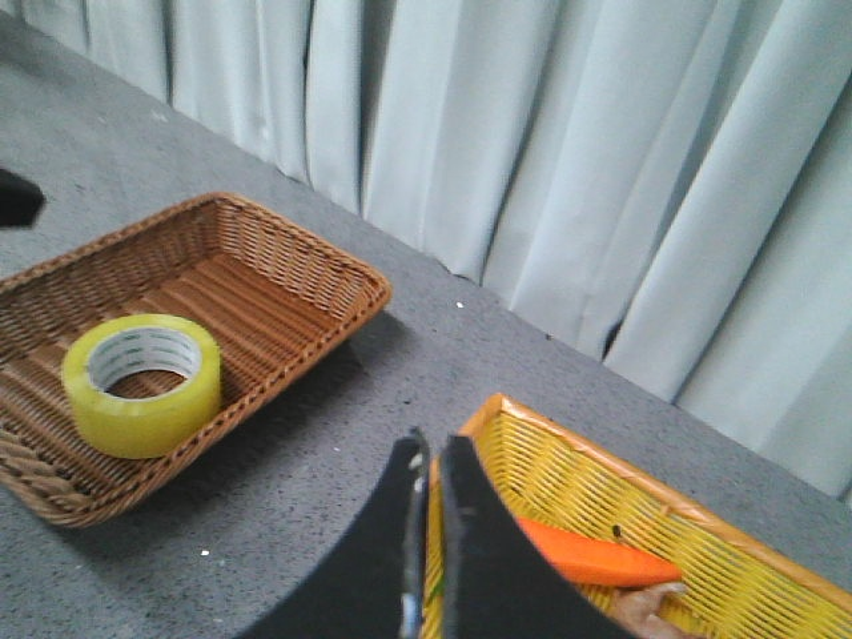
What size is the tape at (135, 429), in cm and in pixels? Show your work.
Real span ≈ 11.7 cm
Opposite edges: (141, 314), (141, 457)
Apparent span = 457 - 314 = 143 px
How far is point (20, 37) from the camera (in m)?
1.03
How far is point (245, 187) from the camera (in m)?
0.82
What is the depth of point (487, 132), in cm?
64.3
